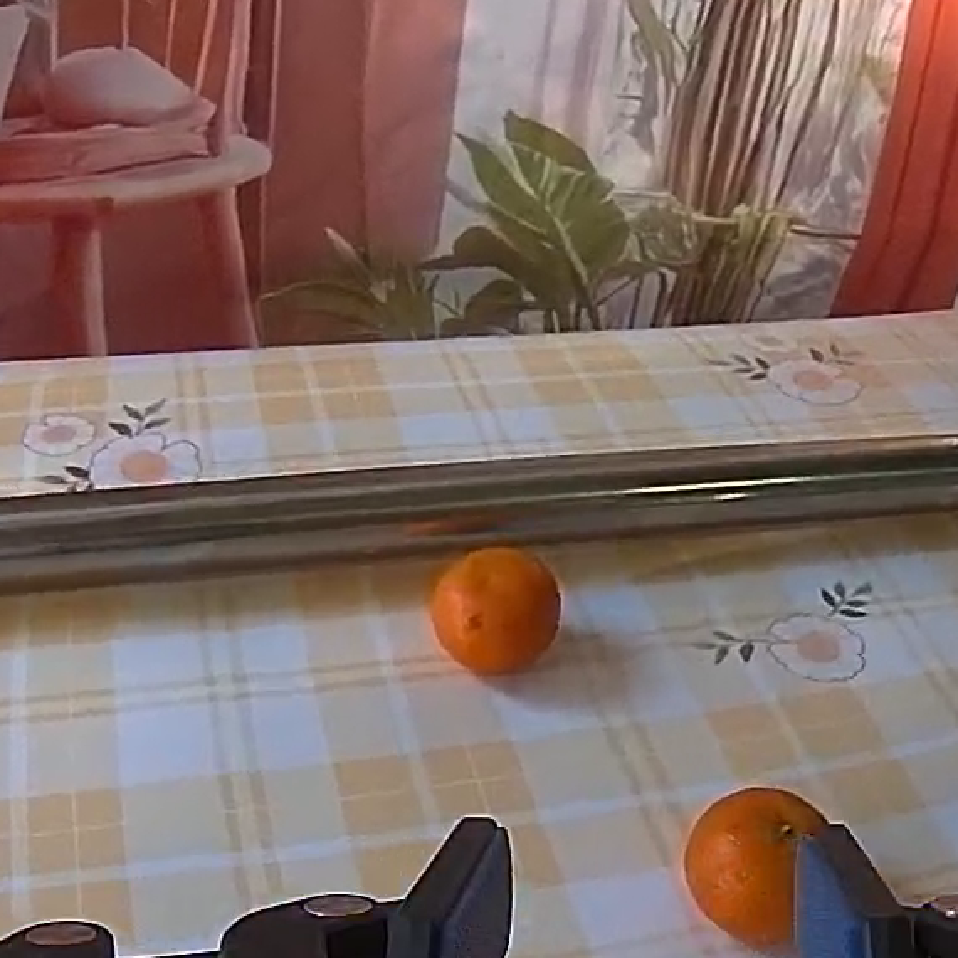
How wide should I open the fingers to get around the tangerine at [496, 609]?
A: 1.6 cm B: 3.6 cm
B
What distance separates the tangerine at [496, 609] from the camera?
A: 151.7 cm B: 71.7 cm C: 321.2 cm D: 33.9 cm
D
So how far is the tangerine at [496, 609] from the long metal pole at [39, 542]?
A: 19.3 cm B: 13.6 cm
B
